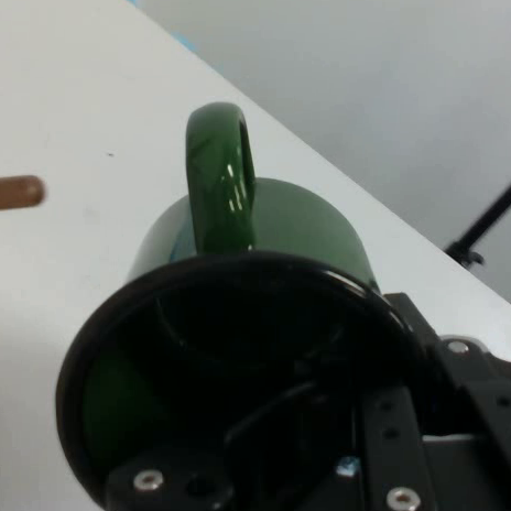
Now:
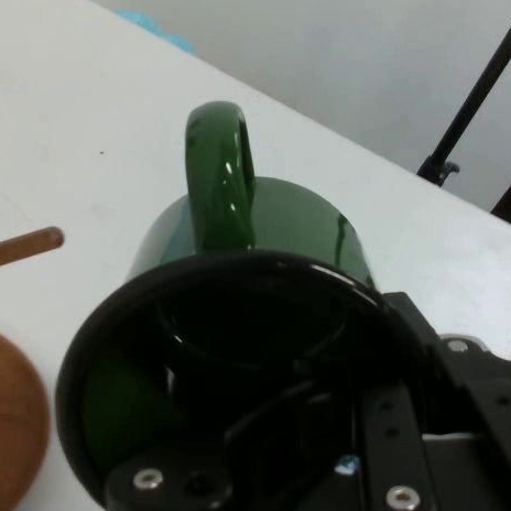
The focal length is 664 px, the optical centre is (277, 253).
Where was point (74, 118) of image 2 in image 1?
[87, 113]
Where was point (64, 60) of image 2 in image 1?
[90, 53]
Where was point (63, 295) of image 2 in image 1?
[29, 302]
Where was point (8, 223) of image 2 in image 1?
out of view
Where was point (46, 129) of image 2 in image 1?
[54, 117]
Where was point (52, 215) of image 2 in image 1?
[38, 208]
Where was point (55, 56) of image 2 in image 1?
[81, 48]
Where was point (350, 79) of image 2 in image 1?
[378, 152]
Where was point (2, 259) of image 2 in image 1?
out of view
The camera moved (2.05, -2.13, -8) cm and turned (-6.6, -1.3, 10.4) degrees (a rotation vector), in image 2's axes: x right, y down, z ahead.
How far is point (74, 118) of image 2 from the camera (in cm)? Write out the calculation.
In image 1: (87, 113)
Lens distortion: small
Without the rotation = (87, 113) rotated by (6.6, 1.3, -10.4) degrees = (68, 69)
Disparity in y = 69 - 118 = -49 px
Pixels from centre = 69 - 253 = -184 px
Depth = (focal length · move down - pixels from centre · move ahead) / disparity = (664 · (-2.13) - (-184) · (-8)) / (-49) = (-1414.32 - 1472) / (-49) = -2886.32 / (-49) = 58.9 cm
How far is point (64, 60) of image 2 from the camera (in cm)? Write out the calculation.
In image 1: (90, 53)
Lens distortion: small
Without the rotation = (90, 53) rotated by (6.6, 1.3, -10.4) degrees = (58, 6)
Disparity in y = 6 - 60 = -54 px
Pixels from centre = 6 - 253 = -247 px
Depth = (focal length · move down - pixels from centre · move ahead) / disparity = (664 · (-2.13) - (-247) · (-8)) / (-54) = (-1414.32 - 1976) / (-54) = -3390.32 / (-54) = 62.8 cm
